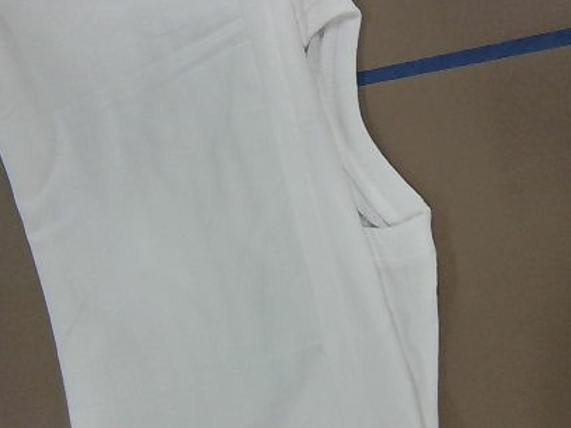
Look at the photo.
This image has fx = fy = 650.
- From the camera, how far is the surface at column 279, row 376 in centimeters?
- The estimated depth of the surface at column 279, row 376 from the camera is 45.2 cm.
- How much farther off is the surface at column 309, row 219 than the surface at column 567, row 51 in centimeters?
- Relative to the camera, the surface at column 309, row 219 is deeper than the surface at column 567, row 51 by 7.5 cm.
- How far back from the lens is the surface at column 386, row 18 in centimeters?
- From where the picture was taken, the surface at column 386, row 18 is about 42.3 cm away.
- Camera-to-surface at column 162, row 341 range in centimeters?
- The range from the camera to the surface at column 162, row 341 is 50.9 cm.
- Could you estimate how far the surface at column 41, row 188 is from the camera in centimeters?
- The surface at column 41, row 188 sits 57.9 cm from the camera.
- What depth does the camera see the surface at column 350, row 298 at in centimeters?
- The photo places the surface at column 350, row 298 at a depth of 42.4 cm.
- distance from the surface at column 567, row 51 to the surface at column 162, row 341 in centimeters?
- The surface at column 567, row 51 and the surface at column 162, row 341 are 35.2 cm apart.
